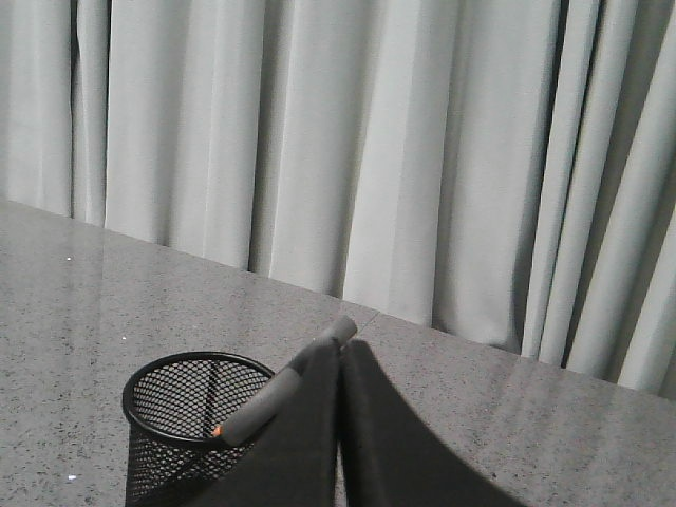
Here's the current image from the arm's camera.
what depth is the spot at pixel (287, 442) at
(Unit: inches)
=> Somewhere near 3 inches.
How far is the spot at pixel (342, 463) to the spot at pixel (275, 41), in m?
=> Approximately 0.72 meters.
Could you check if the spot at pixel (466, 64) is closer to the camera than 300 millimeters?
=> nope
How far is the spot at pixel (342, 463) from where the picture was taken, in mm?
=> 98 millimeters from the camera.
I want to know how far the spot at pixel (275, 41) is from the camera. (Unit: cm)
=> I'd estimate 74 centimeters.
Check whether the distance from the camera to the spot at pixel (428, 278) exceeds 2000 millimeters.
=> nope
